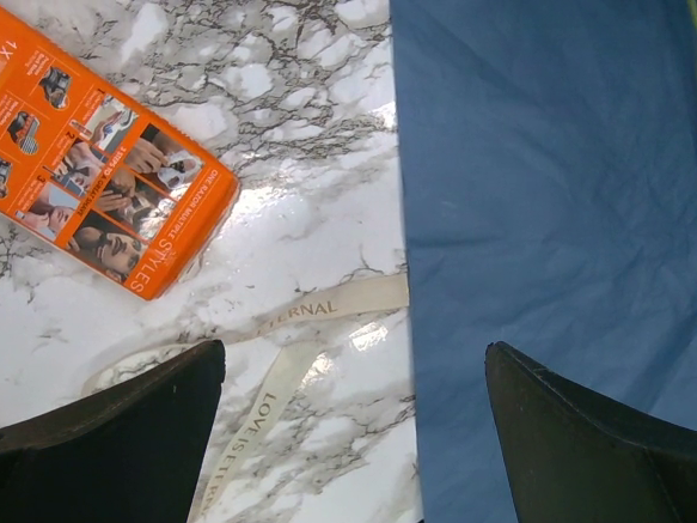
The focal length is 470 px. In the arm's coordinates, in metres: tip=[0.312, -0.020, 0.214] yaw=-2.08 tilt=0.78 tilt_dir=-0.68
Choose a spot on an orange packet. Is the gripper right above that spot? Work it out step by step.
Orange packet: at (89, 170)
Where the gripper would land: (320, 289)
Error right in the image ≈ -0.140 m
Error up in the image ≈ 0.078 m
Image right, in the arm's axes = (cos(yaw), sin(yaw)) = (cos(-2.08), sin(-2.08)) = (-0.487, -0.873)
Image up, in the arm's axes = (-sin(yaw), cos(yaw)) = (0.873, -0.487)
Move = error right · image right + error up · image up = -0.140 · (-0.487, -0.873) + 0.078 · (0.873, -0.487) = (0.136, 0.084) m
Goal = tip + move = (0.312, -0.020) + (0.136, 0.084) = (0.448, 0.064) m
Distance to move = √(0.136² + 0.084²) = 0.160 m
Lined up (within 0.02 m)? 0.160 ≥ 0.02, so no
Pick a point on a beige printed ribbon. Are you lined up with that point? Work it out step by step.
Beige printed ribbon: at (378, 293)
Where the gripper would land: (320, 289)
Error right in the image ≈ 0.044 m
Error up in the image ≈ -0.004 m
Image right, in the arm's axes = (cos(yaw), sin(yaw)) = (cos(-2.08), sin(-2.08)) = (-0.487, -0.873)
Image up, in the arm's axes = (-sin(yaw), cos(yaw)) = (0.873, -0.487)
Move = error right · image right + error up · image up = 0.044 · (-0.487, -0.873) + (-0.004) · (0.873, -0.487) = (-0.025, -0.036) m
Goal = tip + move = (0.312, -0.020) + (-0.025, -0.036) = (0.287, -0.056) m
Distance to move = √((-0.025)² + (-0.036)²) = 0.044 m
Lined up (within 0.02 m)? 0.044 ≥ 0.02, so no
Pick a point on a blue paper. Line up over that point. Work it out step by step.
Blue paper: at (558, 238)
Where the gripper would land: (320, 289)
Error right in the image ≈ 0.189 m
Error up in the image ≈ 0.035 m
Image right, in the arm's axes = (cos(yaw), sin(yaw)) = (cos(-2.08), sin(-2.08)) = (-0.487, -0.873)
Image up, in the arm's axes = (-sin(yaw), cos(yaw)) = (0.873, -0.487)
Move = error right · image right + error up · image up = 0.189 · (-0.487, -0.873) + 0.035 · (0.873, -0.487) = (-0.061, -0.182) m
Goal = tip + move = (0.312, -0.020) + (-0.061, -0.182) = (0.251, -0.202) m
Distance to move = √((-0.061)² + (-0.182)²) = 0.192 m
Already lined up (within 0.02 m)? 0.192 ≥ 0.02, so no
